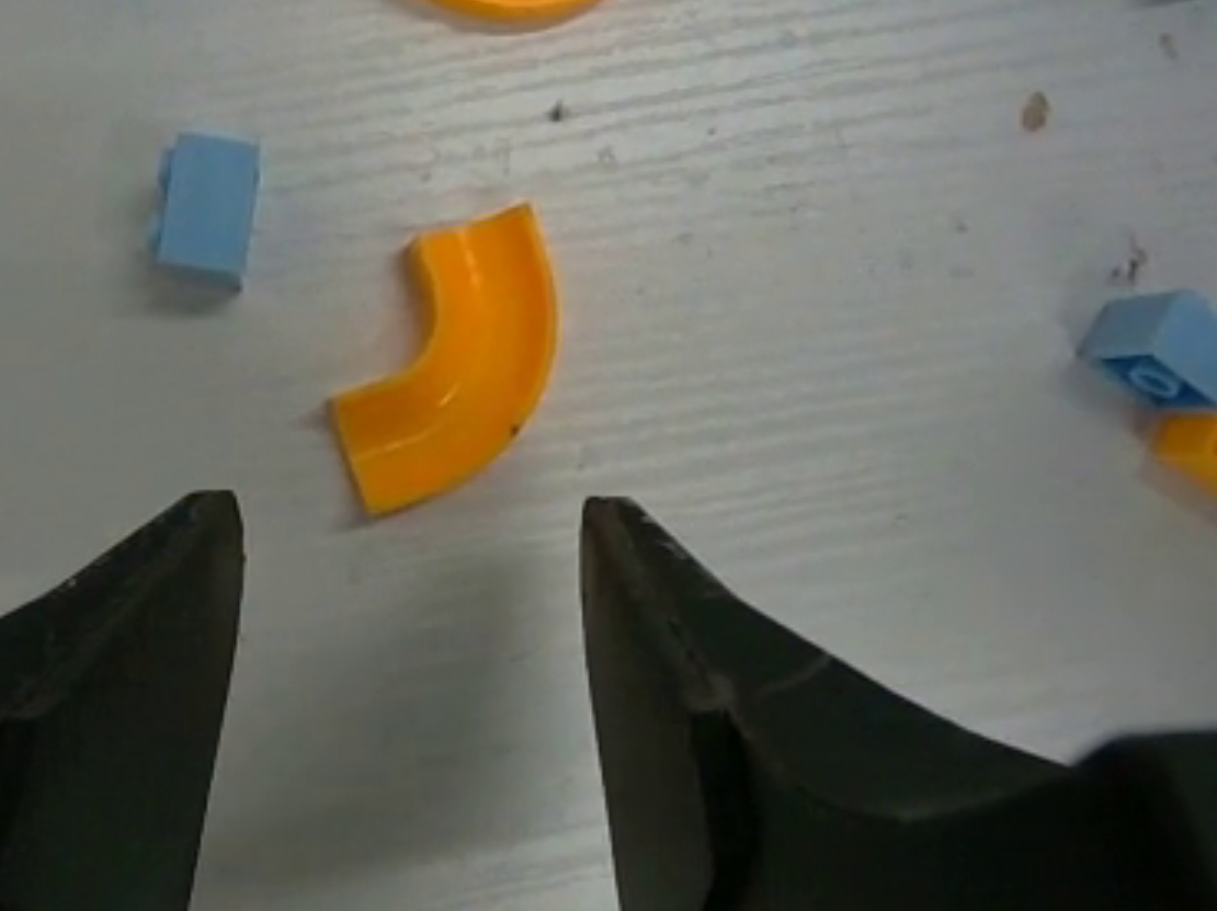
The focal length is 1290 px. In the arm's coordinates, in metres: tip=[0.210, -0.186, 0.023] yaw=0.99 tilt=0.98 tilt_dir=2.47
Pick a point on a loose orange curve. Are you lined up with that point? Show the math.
Loose orange curve: pixel (452, 360)
Going straight down, the gripper lands at: (412, 519)
Offset right in the image ≈ 0.005 m
Offset up in the image ≈ 0.020 m
Image right, in the arm's axes = (cos(yaw), sin(yaw)) = (cos(0.99), sin(0.99)) = (0.549, 0.836)
Image up, in the arm's axes = (-sin(yaw), cos(yaw)) = (-0.836, 0.549)
Move = offset right × image right + offset up × image up = 0.005 × (0.549, 0.836) + 0.020 × (-0.836, 0.549) = (-0.014, 0.015) m
Target = tip + move = (0.210, -0.186) + (-0.014, 0.015) = (0.196, -0.171) m
Length of the move = √((-0.014)² + 0.015²) = 0.021 m
Lined up (within 0.02 m)? 0.021 ≥ 0.02, so no
